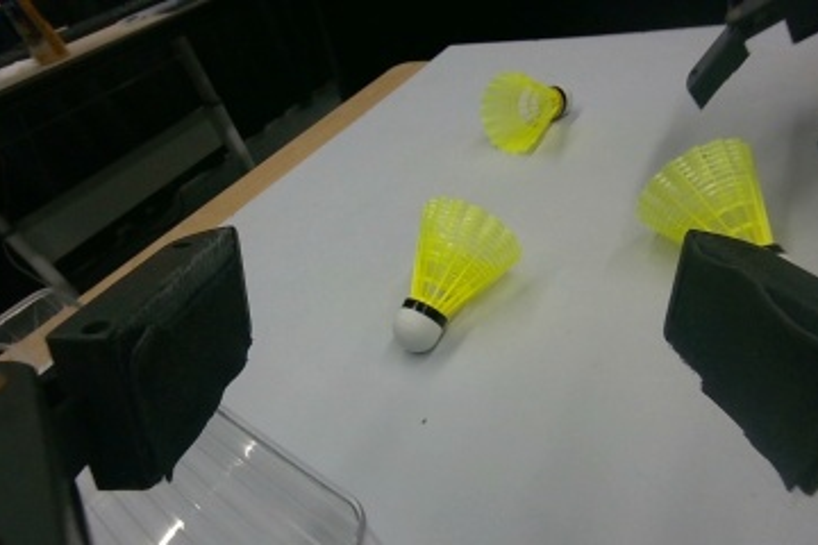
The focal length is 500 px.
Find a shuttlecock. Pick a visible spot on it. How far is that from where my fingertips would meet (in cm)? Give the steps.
Where the fingertips would meet: pixel (469, 281), depth ≈ 11.2 cm
Shuttlecock: pixel (523, 103), depth ≈ 42.2 cm
Ahead = object depth - fingertip depth = 42.2 - 11.2 = 31.0 cm
Right of the fingertips ≈ 7.4 cm
Down from the fingertips ≈ -14.7 cm
Distance = sqrt(ahead^2 + right^2 + down^2) = sqrt(31.0^2 + 7.4^2 + (-14.7)^2) = 35.1 cm
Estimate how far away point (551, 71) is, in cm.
53.7
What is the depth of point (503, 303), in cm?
29.1
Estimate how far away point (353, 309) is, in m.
0.319
